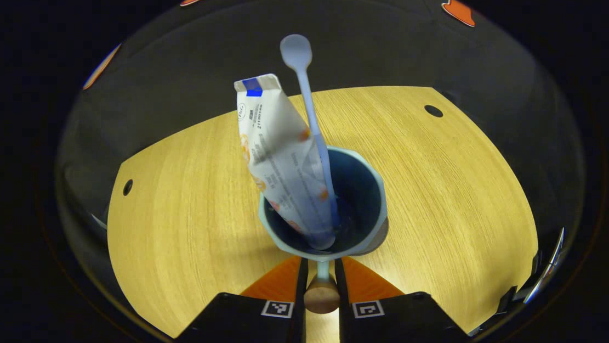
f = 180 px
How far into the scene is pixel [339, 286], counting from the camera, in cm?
approx. 8.6 centimeters

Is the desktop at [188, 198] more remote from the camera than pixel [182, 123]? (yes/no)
no

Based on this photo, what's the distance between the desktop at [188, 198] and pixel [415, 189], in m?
approx. 0.373 meters

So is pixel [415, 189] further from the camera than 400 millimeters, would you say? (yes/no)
no

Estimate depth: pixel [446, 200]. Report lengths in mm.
approx. 205 millimeters

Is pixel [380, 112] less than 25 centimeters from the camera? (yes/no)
no

